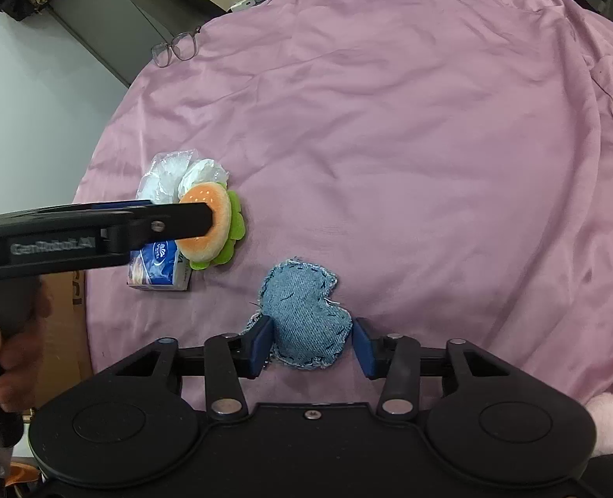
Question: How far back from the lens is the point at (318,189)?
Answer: 19.3 cm.

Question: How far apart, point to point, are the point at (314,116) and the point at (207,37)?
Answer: 32.9 cm.

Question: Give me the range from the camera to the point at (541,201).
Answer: 13.3 cm.

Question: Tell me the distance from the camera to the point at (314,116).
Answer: 22.4 cm.

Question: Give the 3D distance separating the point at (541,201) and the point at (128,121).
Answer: 52.3 cm.

